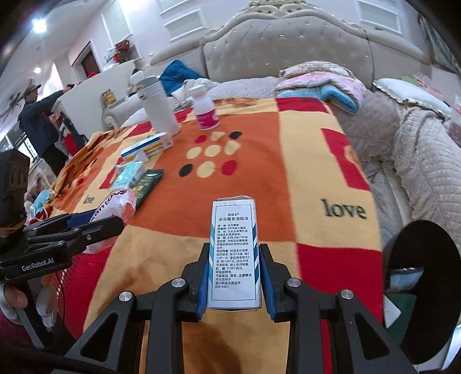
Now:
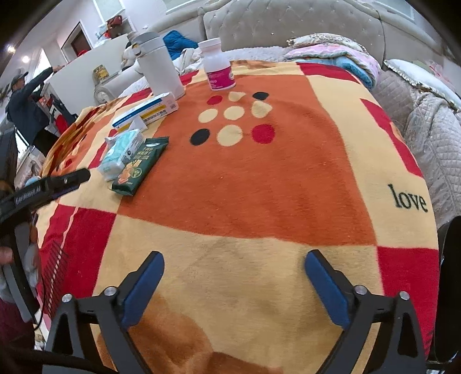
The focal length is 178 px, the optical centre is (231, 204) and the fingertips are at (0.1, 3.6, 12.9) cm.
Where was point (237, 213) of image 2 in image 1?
[202, 222]
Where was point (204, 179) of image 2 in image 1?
[184, 200]
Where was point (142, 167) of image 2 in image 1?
[143, 191]
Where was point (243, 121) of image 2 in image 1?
[217, 158]
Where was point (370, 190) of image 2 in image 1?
[302, 204]
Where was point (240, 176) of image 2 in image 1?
[208, 198]
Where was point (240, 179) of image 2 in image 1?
[207, 200]
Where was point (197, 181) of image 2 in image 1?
[180, 202]
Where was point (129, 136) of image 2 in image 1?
[134, 167]
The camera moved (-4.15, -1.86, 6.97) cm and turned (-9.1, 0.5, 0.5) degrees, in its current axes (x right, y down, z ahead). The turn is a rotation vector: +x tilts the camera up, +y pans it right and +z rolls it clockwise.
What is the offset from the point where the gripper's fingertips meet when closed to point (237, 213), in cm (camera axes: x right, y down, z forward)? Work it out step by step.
In image 1: (202, 222)
Lens distortion: small
With the camera's turn undone = (202, 222) rotated by (9.1, -0.5, -0.5) degrees = (201, 194)
Disparity in x = 201 - 237 = -36 px
Pixels from centre = 201 - 231 = -30 px
Depth = (focal length * move right - pixels from centre * move ahead) / disparity = (178 * (-4.15) - (-30) * 6.97) / (-36) = (-738.7 - (-209.1)) / (-36) = -529.6 / (-36) = 14.7 cm
Right of the camera = (x - centre x) * depth / focal length = (237 - 231) * 14.7 / 178 = 0.5 cm
Down from the camera = (y - centre y) * depth / focal length = (213 - 204) * 14.7 / 178 = 0.7 cm
Offset = (right, down, depth) - fingertips = (0.5, 0.7, 14.7) - (0.1, 3.6, 12.9) = (0.4, -2.9, 1.8) cm
If I closed now, would that point be between the fingertips? no
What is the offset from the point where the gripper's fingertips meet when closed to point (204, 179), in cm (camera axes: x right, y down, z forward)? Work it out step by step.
In image 1: (184, 200)
Lens distortion: small
With the camera's turn undone = (184, 200) rotated by (9.1, -0.5, -0.5) degrees = (181, 172)
Disparity in x = 181 - 204 = -23 px
Pixels from centre = 181 - 231 = -50 px
Depth = (focal length * move right - pixels from centre * move ahead) / disparity = (178 * (-4.15) - (-50) * 6.97) / (-23) = (-738.7 - (-348.5)) / (-23) = -390.2 / (-23) = 17.0 cm
Right of the camera = (x - centre x) * depth / focal length = (204 - 231) * 17.0 / 178 = -2.6 cm
Down from the camera = (y - centre y) * depth / focal length = (179 - 204) * 17.0 / 178 = -2.4 cm
Offset = (right, down, depth) - fingertips = (-2.6, -2.4, 17.0) - (0.1, 3.6, 12.9) = (-2.7, -6.0, 4.1) cm
If I closed now, would that point be between the fingertips? no
